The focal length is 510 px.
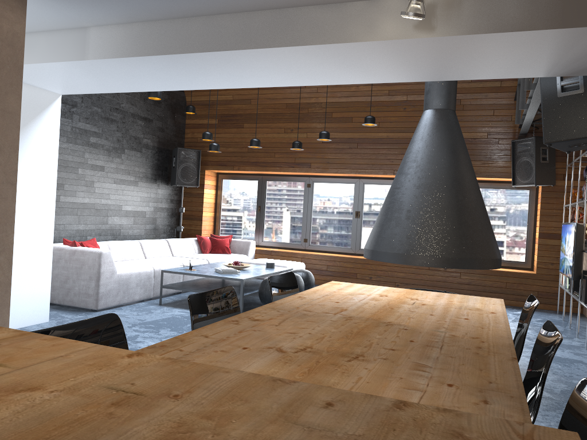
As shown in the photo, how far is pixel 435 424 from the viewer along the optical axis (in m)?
0.69

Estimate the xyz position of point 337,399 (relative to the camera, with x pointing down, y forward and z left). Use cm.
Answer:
(27, 76, -7)

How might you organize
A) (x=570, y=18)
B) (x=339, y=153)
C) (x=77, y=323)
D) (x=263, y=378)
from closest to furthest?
(x=263, y=378) → (x=77, y=323) → (x=570, y=18) → (x=339, y=153)

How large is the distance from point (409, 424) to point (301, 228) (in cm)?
886

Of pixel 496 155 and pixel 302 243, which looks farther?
pixel 302 243

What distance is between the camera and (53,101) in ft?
16.1

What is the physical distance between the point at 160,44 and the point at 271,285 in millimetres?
1852

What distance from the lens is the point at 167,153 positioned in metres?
9.41

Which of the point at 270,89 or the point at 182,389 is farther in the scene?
the point at 270,89

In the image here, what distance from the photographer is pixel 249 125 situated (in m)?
9.43

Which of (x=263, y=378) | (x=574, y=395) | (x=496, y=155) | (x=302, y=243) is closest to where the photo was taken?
(x=263, y=378)

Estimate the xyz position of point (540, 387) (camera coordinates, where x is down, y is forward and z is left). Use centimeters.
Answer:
(60, 181, -88)

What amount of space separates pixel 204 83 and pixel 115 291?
2856 mm

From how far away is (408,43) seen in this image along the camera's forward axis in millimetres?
2988

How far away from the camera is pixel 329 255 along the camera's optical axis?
29.0 ft

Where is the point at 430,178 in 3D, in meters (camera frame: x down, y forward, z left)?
(-0.34, 4.26, -1.15)

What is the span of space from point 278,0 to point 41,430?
2.93 metres

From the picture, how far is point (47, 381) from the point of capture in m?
0.77

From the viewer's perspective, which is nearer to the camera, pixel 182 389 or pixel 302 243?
pixel 182 389

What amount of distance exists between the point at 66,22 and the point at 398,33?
93.8 inches

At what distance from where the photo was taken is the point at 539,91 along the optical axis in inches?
199

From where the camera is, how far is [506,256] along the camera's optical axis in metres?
8.27

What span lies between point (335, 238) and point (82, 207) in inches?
169
